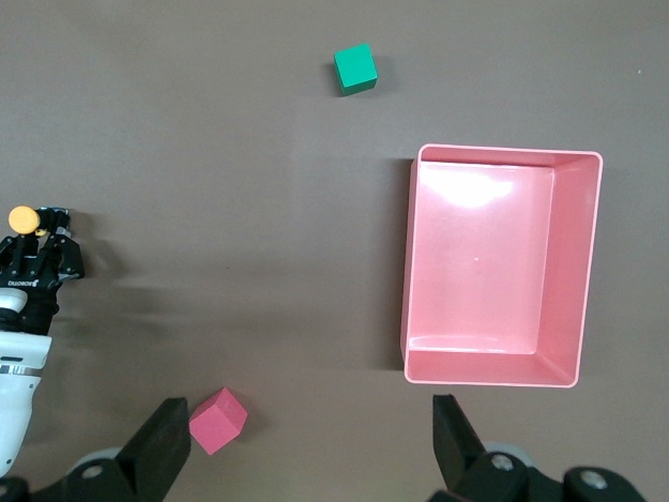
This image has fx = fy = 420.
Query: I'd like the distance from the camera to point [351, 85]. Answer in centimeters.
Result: 57.5cm
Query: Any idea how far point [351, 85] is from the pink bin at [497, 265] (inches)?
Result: 13.8in
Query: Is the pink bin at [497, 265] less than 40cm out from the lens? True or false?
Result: false
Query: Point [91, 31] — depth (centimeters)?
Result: 60.7cm
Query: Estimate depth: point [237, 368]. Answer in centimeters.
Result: 67.0cm
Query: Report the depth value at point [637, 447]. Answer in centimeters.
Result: 68.1cm
